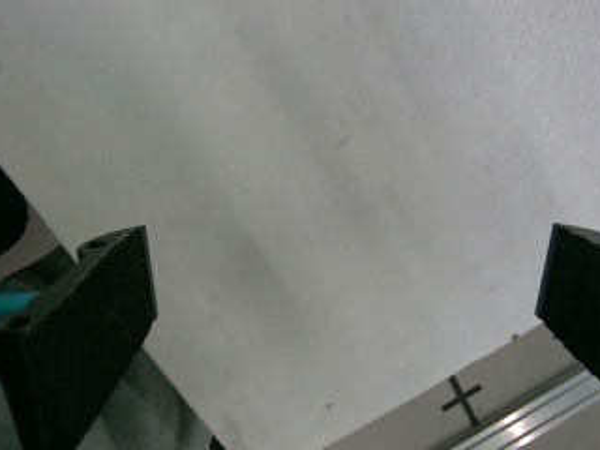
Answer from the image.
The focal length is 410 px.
Query: whether pixel (385, 357) is farther from the viewer than pixel (392, 19)
Result: Yes
Query: Distance of pixel (291, 242) from the lens? Tell me briefly.
Result: Looks like 144 mm.
Query: How far from the camera would you say pixel (505, 300) is? Answer in a sentence.
Result: The depth is 159 mm.
